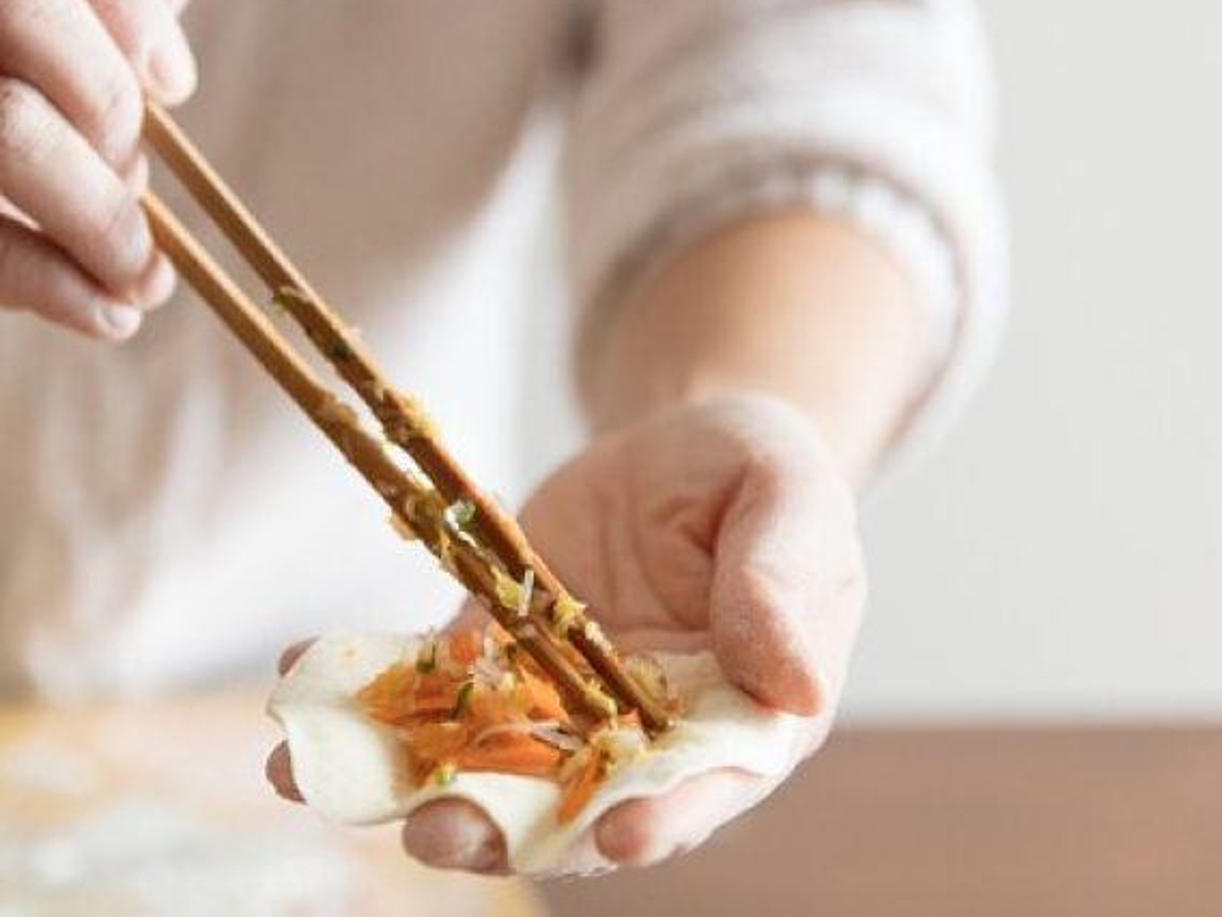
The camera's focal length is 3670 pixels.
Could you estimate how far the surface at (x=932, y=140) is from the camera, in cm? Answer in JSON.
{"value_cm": 90.7}

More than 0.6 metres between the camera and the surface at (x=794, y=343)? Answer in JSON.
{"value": true}

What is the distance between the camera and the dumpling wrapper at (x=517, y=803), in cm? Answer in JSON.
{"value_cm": 65.2}

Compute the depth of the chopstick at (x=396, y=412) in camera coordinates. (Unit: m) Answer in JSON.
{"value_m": 0.681}

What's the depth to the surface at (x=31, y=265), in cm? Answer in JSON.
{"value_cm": 71.9}

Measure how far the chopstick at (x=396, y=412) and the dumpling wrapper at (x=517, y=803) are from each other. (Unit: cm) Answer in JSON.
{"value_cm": 7.7}

